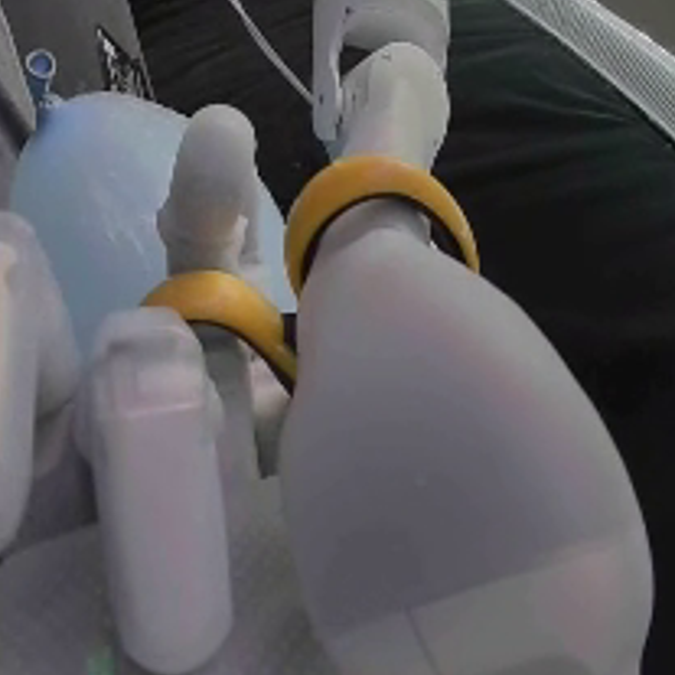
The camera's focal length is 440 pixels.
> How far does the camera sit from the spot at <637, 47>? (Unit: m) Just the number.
1.280
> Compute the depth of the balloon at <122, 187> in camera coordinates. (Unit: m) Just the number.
0.177
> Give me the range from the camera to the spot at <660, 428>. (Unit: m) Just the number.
0.802
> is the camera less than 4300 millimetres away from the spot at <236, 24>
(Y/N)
Y
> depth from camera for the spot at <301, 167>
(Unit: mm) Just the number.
1196
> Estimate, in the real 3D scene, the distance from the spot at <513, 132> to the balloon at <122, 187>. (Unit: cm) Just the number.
142.6
